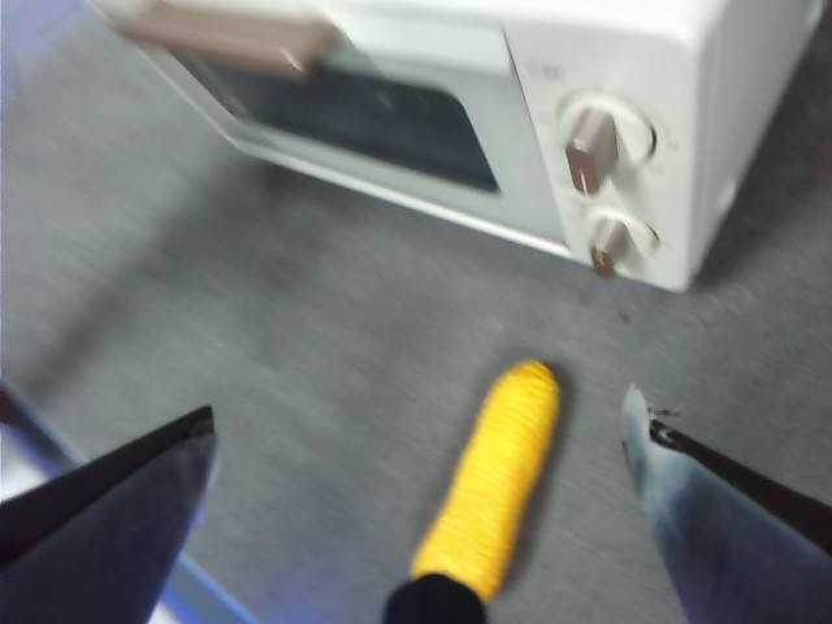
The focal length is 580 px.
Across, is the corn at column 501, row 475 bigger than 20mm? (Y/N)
Y
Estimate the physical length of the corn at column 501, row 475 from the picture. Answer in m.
0.122m
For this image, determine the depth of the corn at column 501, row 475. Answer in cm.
30.4cm
